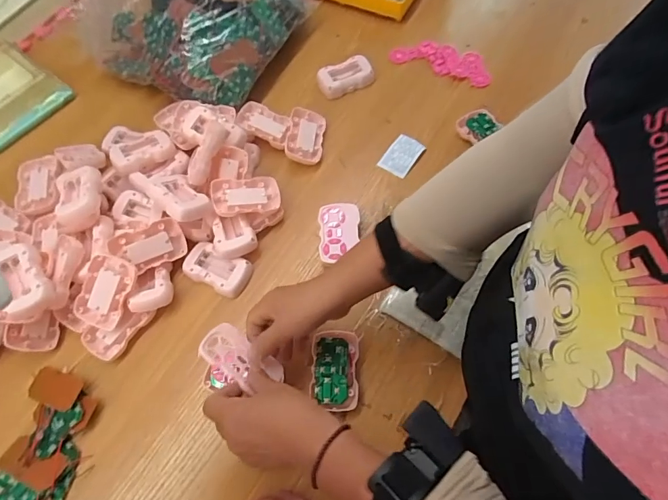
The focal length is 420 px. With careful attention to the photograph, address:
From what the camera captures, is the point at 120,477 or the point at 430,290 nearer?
the point at 430,290

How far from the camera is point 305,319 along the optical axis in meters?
0.418

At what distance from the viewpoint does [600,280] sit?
20.4 cm

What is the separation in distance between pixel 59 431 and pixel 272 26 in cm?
67.0

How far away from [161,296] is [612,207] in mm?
500

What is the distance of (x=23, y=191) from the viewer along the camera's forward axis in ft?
2.087

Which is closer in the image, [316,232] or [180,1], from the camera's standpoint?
[316,232]

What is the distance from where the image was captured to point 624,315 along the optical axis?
7.51 inches

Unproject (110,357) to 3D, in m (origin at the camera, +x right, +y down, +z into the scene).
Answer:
(-0.288, 0.139, 0.540)

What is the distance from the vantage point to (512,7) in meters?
0.806

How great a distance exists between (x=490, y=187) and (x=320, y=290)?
0.186 metres

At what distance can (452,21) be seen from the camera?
31.56 inches

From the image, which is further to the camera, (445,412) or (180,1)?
(180,1)

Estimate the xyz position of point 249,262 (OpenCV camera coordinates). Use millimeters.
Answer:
(-117, 17, 586)

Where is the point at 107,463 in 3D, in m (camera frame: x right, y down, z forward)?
(-0.267, 0.253, 0.496)

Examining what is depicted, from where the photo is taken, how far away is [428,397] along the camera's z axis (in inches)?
19.54

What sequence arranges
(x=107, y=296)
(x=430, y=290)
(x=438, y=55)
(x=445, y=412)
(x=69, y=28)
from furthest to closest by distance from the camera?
(x=69, y=28), (x=438, y=55), (x=107, y=296), (x=445, y=412), (x=430, y=290)

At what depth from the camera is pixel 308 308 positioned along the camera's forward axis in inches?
16.46

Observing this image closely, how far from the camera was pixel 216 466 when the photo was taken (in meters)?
0.479

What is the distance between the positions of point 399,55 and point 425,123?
0.544 ft

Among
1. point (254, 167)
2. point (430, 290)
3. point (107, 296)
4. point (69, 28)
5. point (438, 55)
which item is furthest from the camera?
point (69, 28)

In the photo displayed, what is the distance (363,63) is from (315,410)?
586mm

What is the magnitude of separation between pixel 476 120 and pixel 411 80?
153 mm
